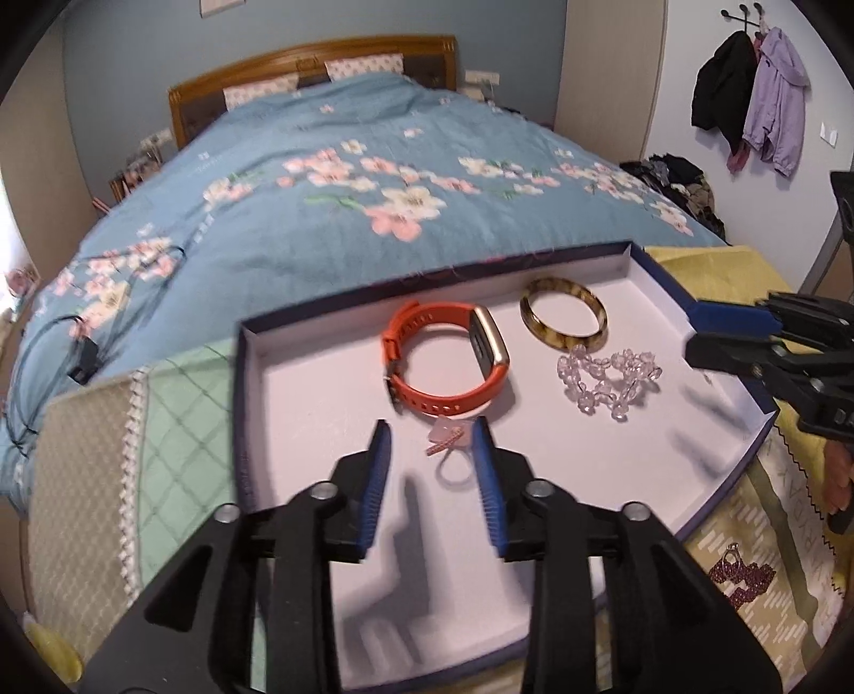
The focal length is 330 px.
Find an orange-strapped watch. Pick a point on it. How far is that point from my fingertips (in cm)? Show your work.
Where the fingertips would meet: pixel (430, 429), depth ≈ 13.1 cm
Orange-strapped watch: pixel (487, 343), depth ≈ 16.3 cm
Forward = object depth - fingertip depth = 16.3 - 13.1 = 3.2 cm
Right of the fingertips ≈ 2.9 cm
Down from the fingertips ≈ -3.5 cm
Distance = sqrt(forward^2 + right^2 + down^2) = sqrt(3.2^2 + 2.9^2 + (-3.5)^2) = 5.6 cm
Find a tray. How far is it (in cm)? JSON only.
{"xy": [431, 610], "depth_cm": 10.1}
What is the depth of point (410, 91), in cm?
129.1
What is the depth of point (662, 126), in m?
1.178
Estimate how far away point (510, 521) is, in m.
0.073
